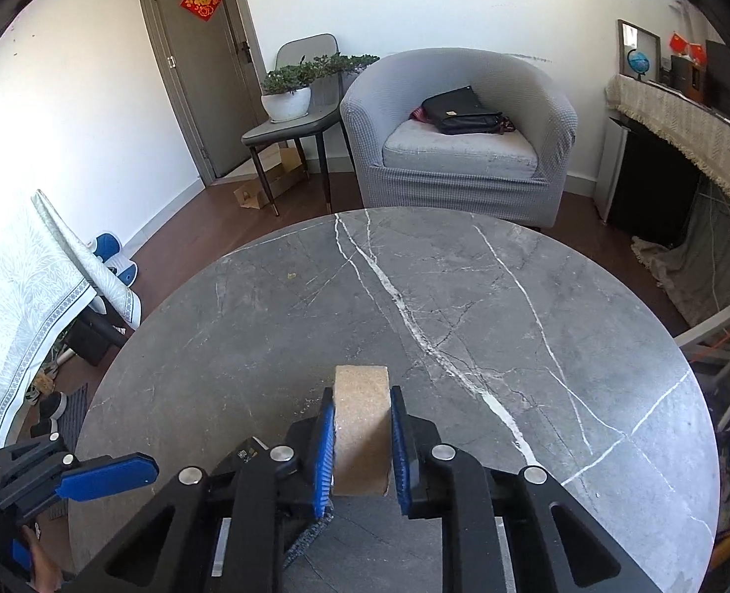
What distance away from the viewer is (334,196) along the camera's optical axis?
144.6cm

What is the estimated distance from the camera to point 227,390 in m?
0.173

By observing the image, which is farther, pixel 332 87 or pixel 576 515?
pixel 332 87

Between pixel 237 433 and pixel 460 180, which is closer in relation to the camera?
pixel 237 433

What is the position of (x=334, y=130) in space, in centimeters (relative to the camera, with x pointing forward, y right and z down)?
(147.0, -16.1, -90.0)

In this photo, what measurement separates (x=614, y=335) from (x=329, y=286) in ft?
0.687

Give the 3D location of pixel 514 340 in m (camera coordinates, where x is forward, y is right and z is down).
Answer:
(0.168, 0.090, 0.026)

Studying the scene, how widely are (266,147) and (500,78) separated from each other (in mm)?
2178

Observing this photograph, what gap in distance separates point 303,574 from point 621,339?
9.18 inches

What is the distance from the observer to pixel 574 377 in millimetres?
142

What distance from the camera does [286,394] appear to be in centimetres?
16.7

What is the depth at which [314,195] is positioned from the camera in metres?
1.499

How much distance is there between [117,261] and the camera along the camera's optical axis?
131.2 cm

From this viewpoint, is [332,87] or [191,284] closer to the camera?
[191,284]

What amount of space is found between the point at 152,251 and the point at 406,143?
1558 mm

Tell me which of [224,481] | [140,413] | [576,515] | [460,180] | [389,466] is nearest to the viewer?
[576,515]

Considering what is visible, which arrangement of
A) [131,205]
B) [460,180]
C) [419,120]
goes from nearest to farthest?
1. [460,180]
2. [419,120]
3. [131,205]

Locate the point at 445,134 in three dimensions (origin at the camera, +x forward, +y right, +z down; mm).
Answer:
(882, 265, -539)

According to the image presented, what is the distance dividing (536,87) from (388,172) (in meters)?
0.589

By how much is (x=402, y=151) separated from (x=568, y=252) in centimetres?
75.4

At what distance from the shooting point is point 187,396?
0.571ft

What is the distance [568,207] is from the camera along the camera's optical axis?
115.2 centimetres

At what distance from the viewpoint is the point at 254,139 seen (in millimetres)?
1124
